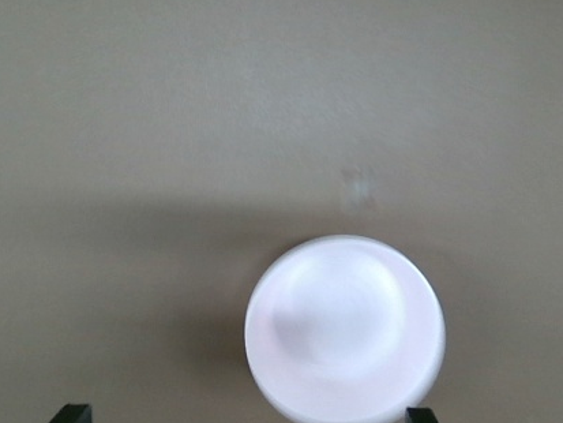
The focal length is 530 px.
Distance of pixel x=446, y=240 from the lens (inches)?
Depth: 14.0 in.

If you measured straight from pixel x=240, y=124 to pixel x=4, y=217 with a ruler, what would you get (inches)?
That's roughly 6.6 in.

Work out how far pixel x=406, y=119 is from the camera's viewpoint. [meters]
0.342 m.

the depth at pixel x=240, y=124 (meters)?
Roughly 0.341 m.

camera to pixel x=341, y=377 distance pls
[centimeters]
It's 35.9 cm away.

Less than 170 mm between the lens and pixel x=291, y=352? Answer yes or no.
No.

